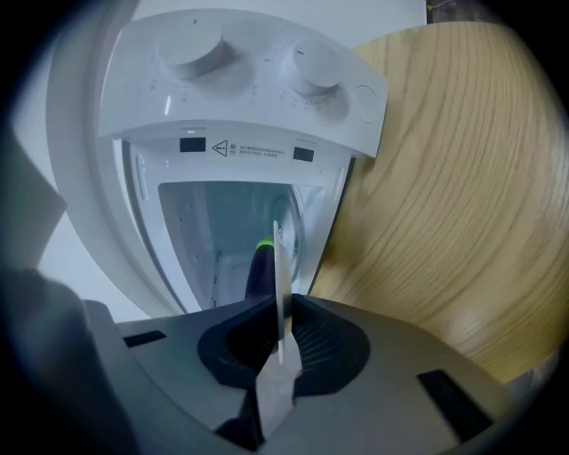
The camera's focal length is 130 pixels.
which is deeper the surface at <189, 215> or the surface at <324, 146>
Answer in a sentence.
Comparing how far the surface at <189, 215> and the surface at <324, 146> are from the camera, the farther is the surface at <189, 215>.

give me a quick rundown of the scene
The camera looks down past a gripper at a white appliance with two round knobs and an open compartment. A light wood surface with visible grain is on the right. The corners of the frame are dark from the wide lens.

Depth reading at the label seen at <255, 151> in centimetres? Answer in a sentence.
The label seen at <255, 151> appears at a camera distance of 11.4cm.

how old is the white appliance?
Can't tell its age from a photo.

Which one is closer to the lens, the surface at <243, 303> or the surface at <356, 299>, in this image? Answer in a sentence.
Measured from the camera, the closer of the surface at <243, 303> and the surface at <356, 299> is the surface at <243, 303>.

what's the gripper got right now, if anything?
It looks to be holding or touching a dark purple, eggplant-like item with a bright green end.

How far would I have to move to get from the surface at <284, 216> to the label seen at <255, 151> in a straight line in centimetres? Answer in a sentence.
The real-world distance between the surface at <284, 216> and the label seen at <255, 151> is approximately 18.4cm.

